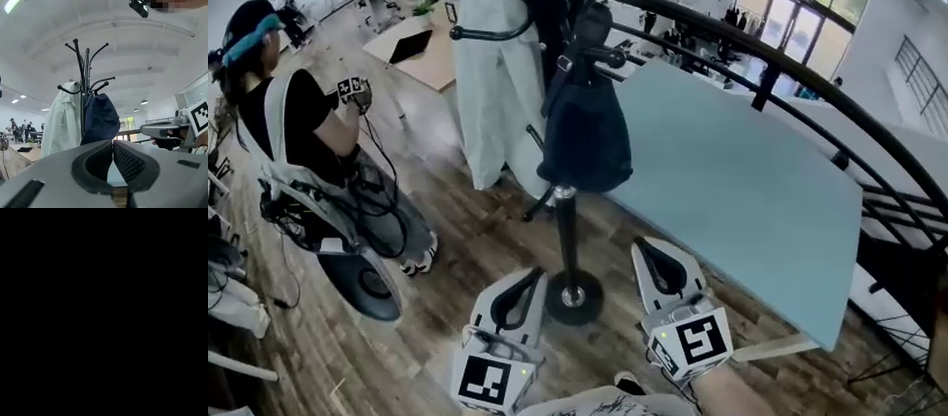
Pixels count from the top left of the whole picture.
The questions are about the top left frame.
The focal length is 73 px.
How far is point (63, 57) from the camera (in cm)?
213.6
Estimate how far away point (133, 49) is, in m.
2.323
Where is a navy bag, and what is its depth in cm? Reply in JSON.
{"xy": [99, 116], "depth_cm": 26.6}
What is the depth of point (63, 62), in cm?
234.6
